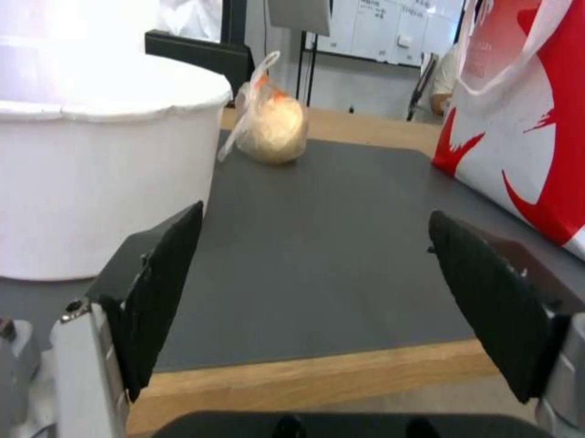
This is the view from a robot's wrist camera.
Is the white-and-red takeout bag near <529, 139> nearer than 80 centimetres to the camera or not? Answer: Yes.
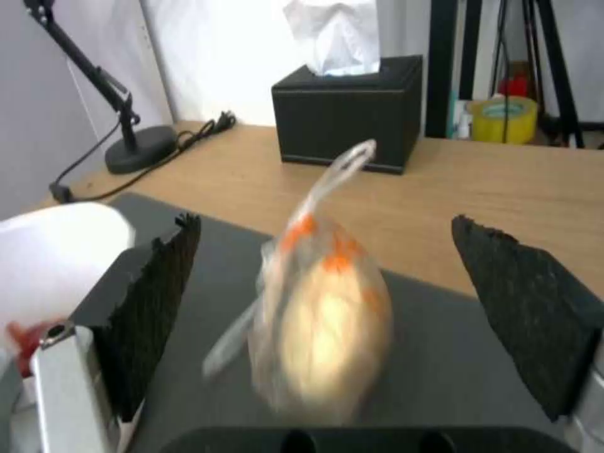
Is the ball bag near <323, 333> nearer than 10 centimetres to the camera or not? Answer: No.
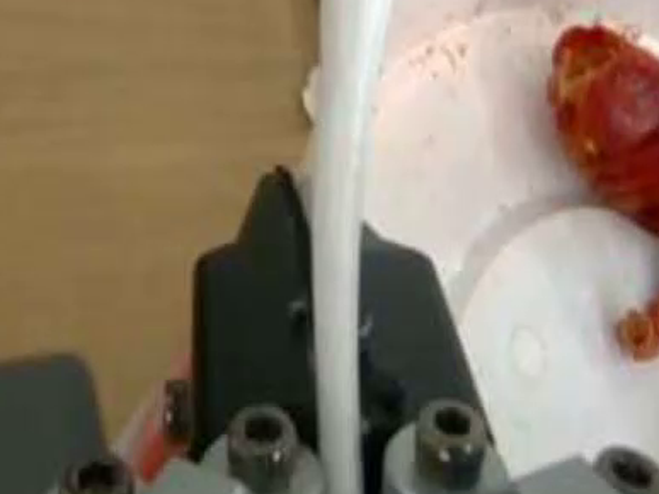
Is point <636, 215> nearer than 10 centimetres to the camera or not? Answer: No.
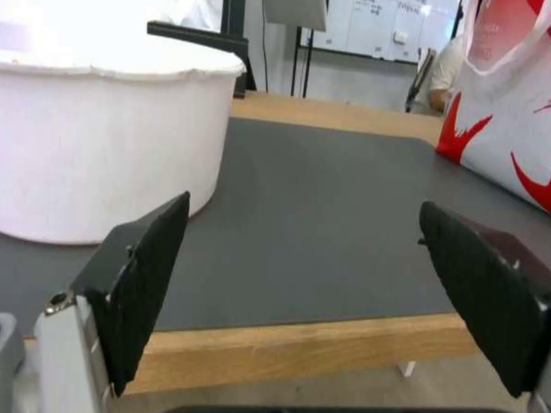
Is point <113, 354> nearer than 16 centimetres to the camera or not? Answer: Yes.
